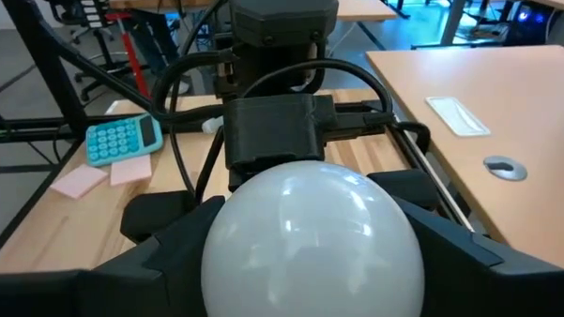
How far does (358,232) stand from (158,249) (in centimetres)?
4.6

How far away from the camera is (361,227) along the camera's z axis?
0.071 meters

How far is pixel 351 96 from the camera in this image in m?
0.889

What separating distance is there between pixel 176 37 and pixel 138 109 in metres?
2.107

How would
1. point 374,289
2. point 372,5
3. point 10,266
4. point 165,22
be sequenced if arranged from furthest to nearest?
point 165,22
point 372,5
point 10,266
point 374,289

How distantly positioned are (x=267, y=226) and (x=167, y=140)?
718 mm

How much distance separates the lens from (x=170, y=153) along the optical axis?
0.694 m

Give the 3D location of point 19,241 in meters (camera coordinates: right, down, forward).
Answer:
(-0.440, 0.139, 0.510)

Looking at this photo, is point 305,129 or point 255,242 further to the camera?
point 305,129

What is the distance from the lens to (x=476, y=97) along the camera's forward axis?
33.85 inches

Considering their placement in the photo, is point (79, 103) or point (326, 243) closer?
point (326, 243)

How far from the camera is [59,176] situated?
63.6 cm

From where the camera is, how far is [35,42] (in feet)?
1.971

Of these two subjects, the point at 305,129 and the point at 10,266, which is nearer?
the point at 305,129

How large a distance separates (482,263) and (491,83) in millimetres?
1083

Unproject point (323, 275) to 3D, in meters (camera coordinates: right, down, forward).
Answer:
(0.009, 0.026, 0.067)

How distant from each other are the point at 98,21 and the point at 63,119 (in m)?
1.813

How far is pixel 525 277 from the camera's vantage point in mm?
52

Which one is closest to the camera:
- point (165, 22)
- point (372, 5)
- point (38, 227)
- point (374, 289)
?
point (374, 289)

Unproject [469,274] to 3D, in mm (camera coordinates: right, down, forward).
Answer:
(39, 24, 62)

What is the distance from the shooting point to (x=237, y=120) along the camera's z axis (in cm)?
14.8

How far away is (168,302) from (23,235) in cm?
62.4

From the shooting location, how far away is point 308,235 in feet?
0.231
